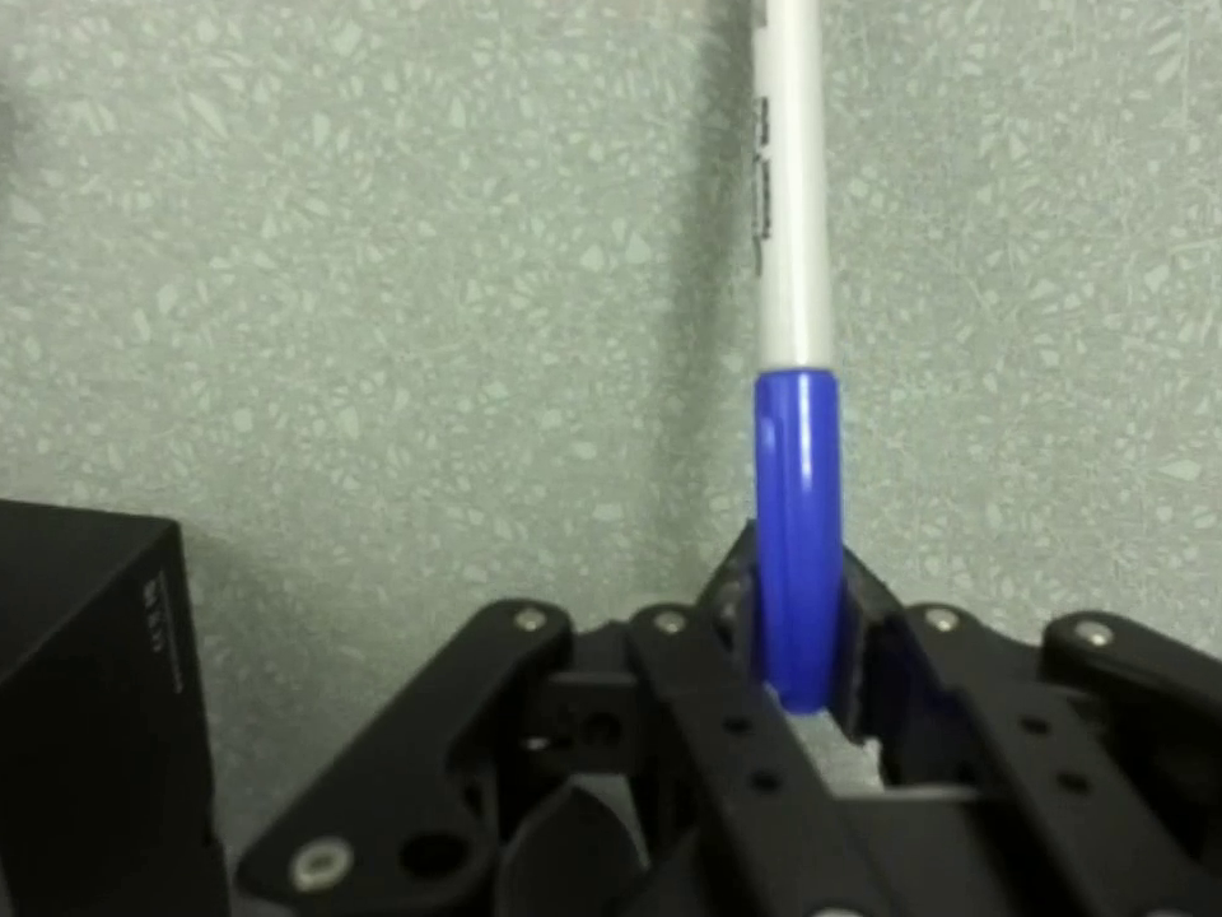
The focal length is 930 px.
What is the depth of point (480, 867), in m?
0.093
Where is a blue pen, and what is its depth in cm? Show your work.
Location: (798, 431)
Edge pixels: (759, 356), (832, 355)
Span in the image = √((832 - 759)² + (356 - 355)²) = 73 px
Physical span ≈ 1.2 cm
Depth = focal length × physical span / span in the image = 930 × 1.2 / 73 = 15.3 cm
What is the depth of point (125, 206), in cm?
20.2
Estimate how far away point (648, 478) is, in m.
0.217
